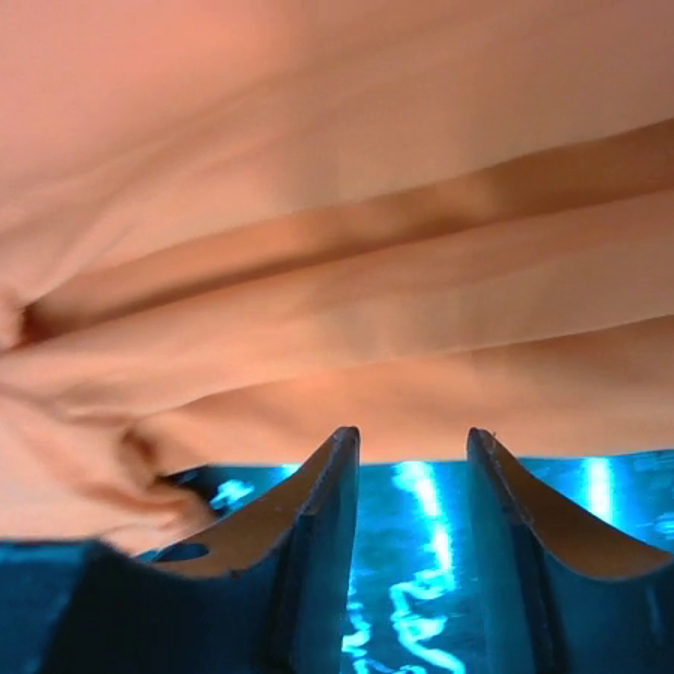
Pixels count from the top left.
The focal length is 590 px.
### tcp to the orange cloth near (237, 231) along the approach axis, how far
53mm

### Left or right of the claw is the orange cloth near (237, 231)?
Left

